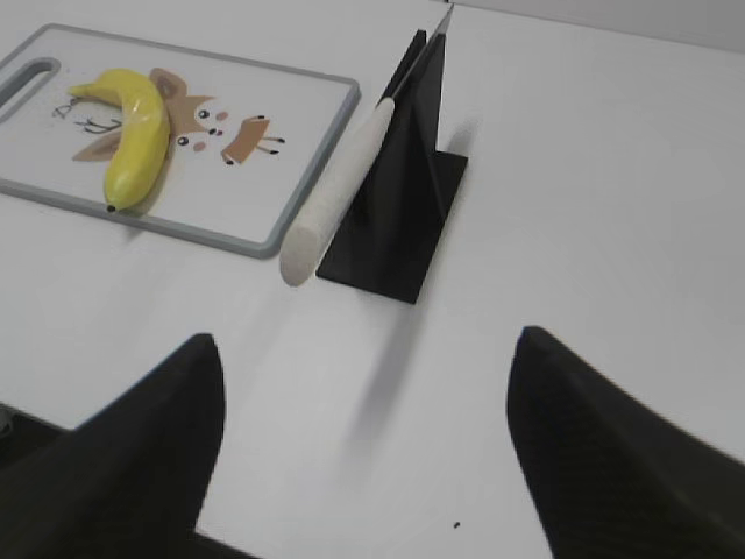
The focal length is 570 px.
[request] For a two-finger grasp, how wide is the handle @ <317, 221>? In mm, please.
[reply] About 19 millimetres.
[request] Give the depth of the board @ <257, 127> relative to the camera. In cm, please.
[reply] About 51 centimetres.
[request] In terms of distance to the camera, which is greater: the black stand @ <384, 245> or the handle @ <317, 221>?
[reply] The black stand.
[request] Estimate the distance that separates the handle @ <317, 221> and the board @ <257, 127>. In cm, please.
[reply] About 27 centimetres.
